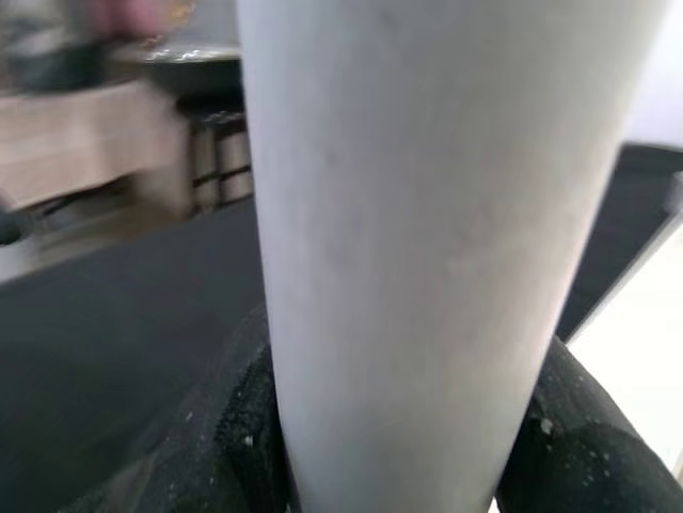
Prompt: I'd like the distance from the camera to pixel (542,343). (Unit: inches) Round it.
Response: 2 inches

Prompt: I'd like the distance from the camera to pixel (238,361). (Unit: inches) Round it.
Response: 3 inches

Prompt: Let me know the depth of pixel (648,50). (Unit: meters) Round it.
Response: 0.04 meters

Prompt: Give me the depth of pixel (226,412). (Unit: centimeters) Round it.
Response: 6 centimeters

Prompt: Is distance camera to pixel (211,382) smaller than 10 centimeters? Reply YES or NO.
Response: YES

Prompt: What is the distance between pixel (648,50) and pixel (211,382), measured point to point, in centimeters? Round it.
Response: 7 centimeters

